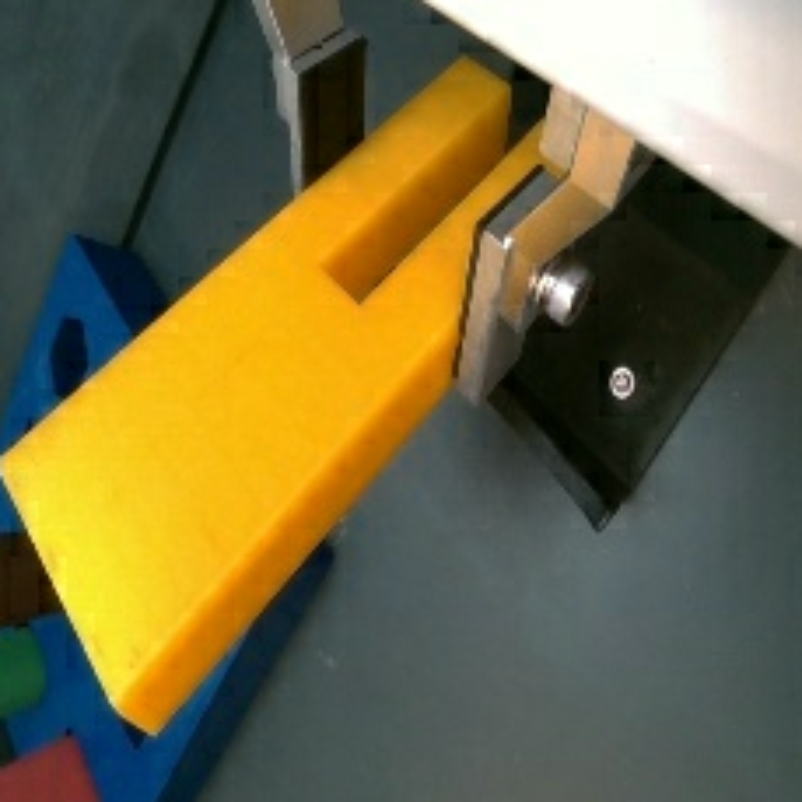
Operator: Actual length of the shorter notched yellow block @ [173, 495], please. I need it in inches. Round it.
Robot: 6
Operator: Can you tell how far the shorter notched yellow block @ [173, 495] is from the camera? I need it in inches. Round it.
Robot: 5
